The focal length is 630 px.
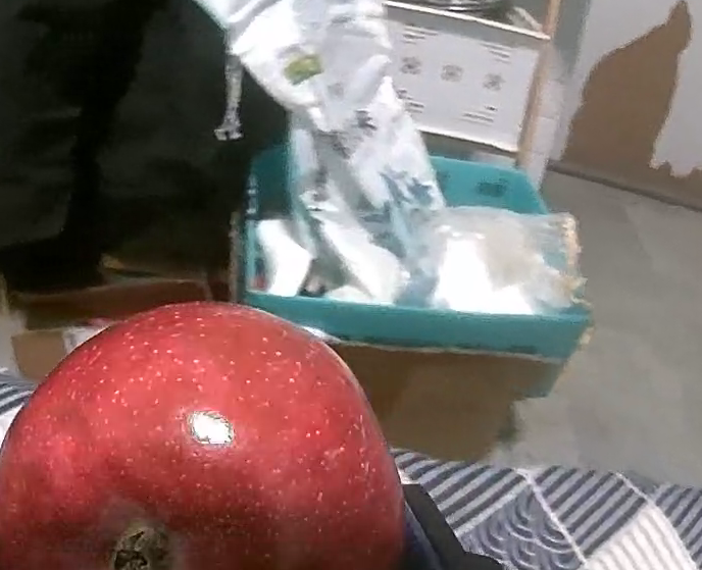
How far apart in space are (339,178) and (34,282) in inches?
19.96

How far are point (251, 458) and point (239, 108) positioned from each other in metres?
0.623

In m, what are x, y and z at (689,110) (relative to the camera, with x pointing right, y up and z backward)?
(1.002, 0.502, -1.586)

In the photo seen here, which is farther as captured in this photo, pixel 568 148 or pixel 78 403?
pixel 568 148

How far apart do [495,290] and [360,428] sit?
557 millimetres

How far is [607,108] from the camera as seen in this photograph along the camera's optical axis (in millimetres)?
1610

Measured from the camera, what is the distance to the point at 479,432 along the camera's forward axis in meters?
0.711

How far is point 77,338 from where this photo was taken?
0.728 metres

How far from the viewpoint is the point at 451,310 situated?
579 mm

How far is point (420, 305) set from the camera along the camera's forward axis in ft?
2.017

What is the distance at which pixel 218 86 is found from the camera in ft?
1.970

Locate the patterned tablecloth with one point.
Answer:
[633, 549]

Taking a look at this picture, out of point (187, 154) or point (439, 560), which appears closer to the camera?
point (439, 560)

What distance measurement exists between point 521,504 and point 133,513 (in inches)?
14.42

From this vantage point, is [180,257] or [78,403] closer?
[78,403]

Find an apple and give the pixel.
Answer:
(194,508)

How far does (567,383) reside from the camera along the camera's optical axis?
3.493 feet

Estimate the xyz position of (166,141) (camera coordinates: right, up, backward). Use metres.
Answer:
(-0.194, 0.158, -0.649)

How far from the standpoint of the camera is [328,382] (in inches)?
3.62
